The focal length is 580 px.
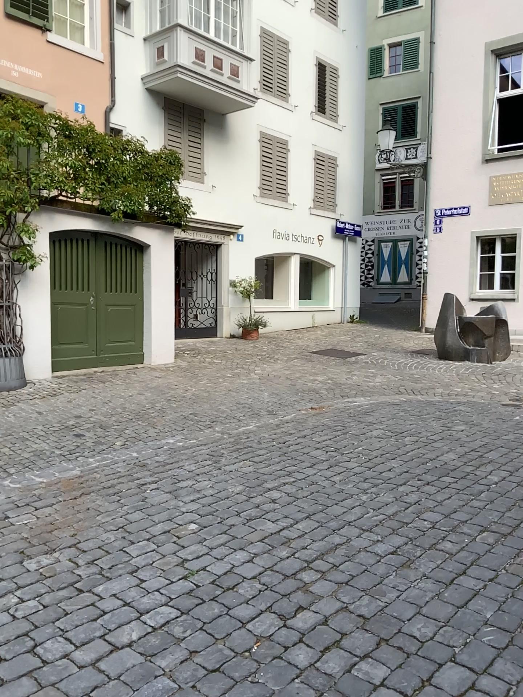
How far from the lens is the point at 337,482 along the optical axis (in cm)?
417

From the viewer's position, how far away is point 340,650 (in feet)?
7.38

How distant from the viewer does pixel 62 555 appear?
3.02m

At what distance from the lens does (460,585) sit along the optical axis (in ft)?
8.99

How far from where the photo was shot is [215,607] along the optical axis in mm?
2541

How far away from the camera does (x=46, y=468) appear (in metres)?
4.44

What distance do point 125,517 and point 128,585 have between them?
2.68 ft

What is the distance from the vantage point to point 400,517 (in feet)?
11.6

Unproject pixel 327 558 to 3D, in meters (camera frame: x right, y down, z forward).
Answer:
(0.33, 1.10, 3.01)

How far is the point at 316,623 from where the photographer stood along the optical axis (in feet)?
7.94

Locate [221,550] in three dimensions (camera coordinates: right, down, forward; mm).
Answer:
(-224, 1086, 3092)

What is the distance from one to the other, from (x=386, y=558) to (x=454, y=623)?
0.60 m

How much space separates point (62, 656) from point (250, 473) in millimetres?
2233

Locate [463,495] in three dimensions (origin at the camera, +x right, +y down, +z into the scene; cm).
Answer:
(135, 100, 389)

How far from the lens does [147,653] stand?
223 centimetres
